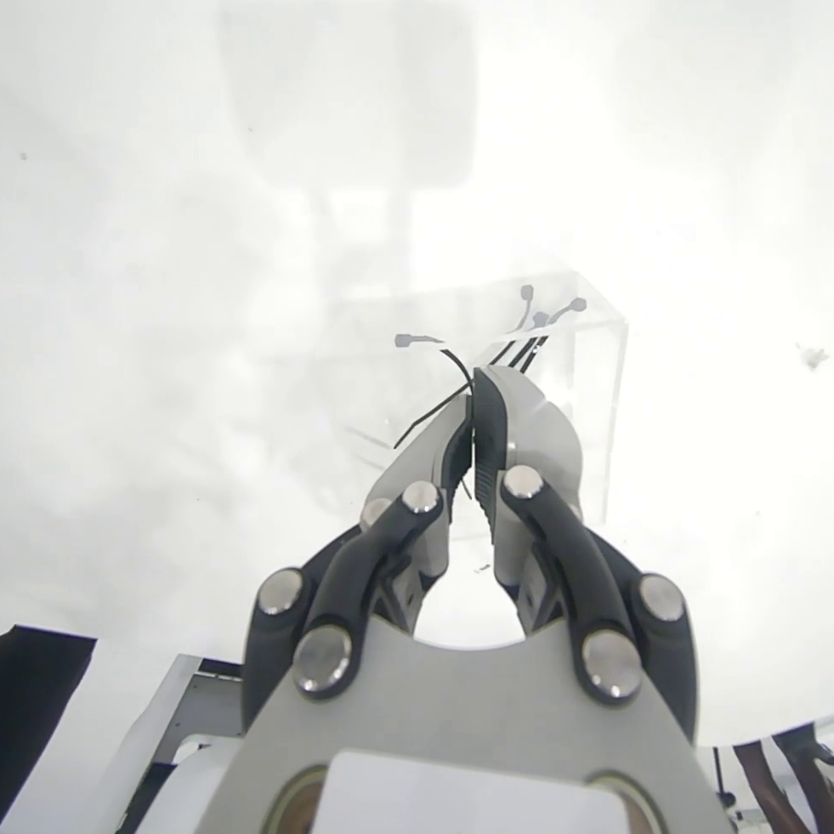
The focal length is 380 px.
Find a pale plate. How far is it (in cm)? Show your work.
Location: (456, 822)
Edges: (317, 810), (627, 810)
Size in the image = 627 - 317 = 310 px
Physical size ≈ 3.5 cm
Depth = focal length × physical size / size in the image = 380 × 3.5 / 310 = 4.3 cm
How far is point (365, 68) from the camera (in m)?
0.105
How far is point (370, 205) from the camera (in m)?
0.124
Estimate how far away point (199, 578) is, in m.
0.234
